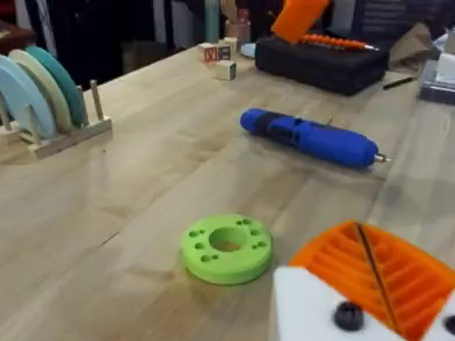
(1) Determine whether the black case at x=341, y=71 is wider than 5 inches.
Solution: no
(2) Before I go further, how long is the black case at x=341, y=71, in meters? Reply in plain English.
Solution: End to end, the black case at x=341, y=71 spans about 0.262 meters.
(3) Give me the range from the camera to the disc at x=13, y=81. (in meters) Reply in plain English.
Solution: The z-distance from the camera to the disc at x=13, y=81 is 0.523 meters.
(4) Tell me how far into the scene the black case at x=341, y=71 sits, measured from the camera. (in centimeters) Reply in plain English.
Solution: The distance from the camera to the black case at x=341, y=71 is 76.8 centimeters.
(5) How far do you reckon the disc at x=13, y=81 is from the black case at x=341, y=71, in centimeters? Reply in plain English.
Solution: The estimated distance from the black case at x=341, y=71 to the disc at x=13, y=81 is 52.6 centimeters.
